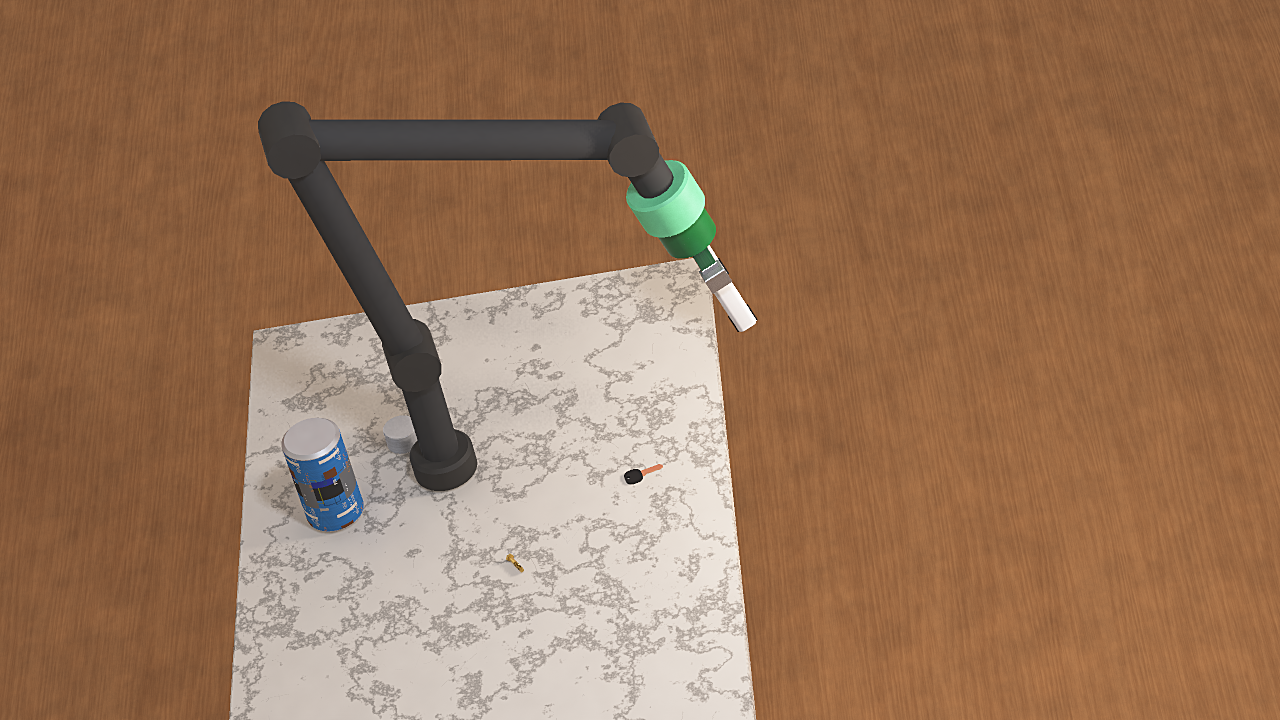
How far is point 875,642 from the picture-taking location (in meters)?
4.209

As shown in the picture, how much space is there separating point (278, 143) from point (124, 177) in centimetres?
221.1

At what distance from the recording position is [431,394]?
3.392 m

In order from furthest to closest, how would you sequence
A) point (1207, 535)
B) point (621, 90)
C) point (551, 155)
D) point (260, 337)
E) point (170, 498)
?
point (621, 90) → point (170, 498) → point (1207, 535) → point (260, 337) → point (551, 155)

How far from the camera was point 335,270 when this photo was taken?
4985 mm

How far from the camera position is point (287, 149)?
10.240ft

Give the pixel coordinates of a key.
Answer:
(638, 474)

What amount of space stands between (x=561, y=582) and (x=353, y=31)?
231.2cm

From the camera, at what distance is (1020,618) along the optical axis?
4.195 meters

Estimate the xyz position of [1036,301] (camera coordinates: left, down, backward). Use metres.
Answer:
(-0.596, -0.088, -4.647)

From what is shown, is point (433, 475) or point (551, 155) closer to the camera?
point (551, 155)

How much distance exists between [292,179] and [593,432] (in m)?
0.524

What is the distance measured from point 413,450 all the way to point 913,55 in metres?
1.900

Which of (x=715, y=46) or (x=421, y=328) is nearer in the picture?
(x=421, y=328)

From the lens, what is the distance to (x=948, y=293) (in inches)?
184.79

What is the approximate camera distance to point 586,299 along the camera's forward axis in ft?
12.031

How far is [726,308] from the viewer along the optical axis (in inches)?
132.97

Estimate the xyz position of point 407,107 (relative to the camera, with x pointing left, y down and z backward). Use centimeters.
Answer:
(39.6, -43.0, -526.8)

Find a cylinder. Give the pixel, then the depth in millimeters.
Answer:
(399, 434), 3515 millimeters
